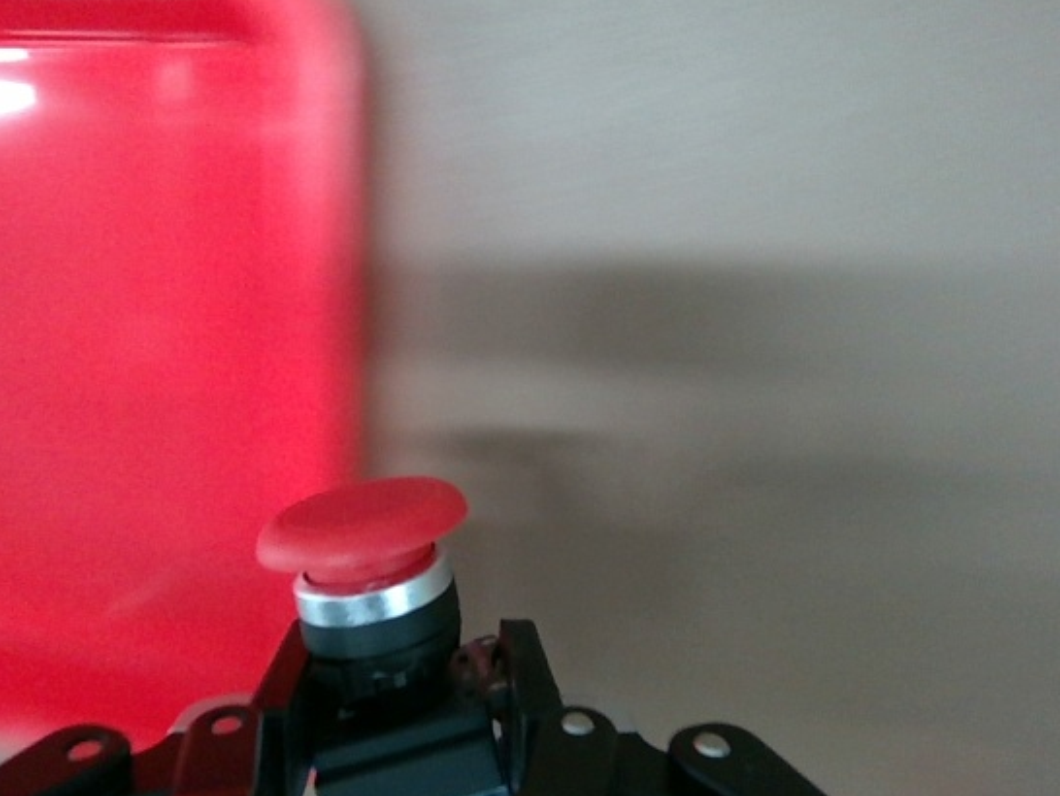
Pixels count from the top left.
distance camera the red button at (364, 534)
Tell me briefly. About 13.0 centimetres.
What size is the red button at (364, 534) along its longest edge? Tell me briefly. About 3.9 centimetres.
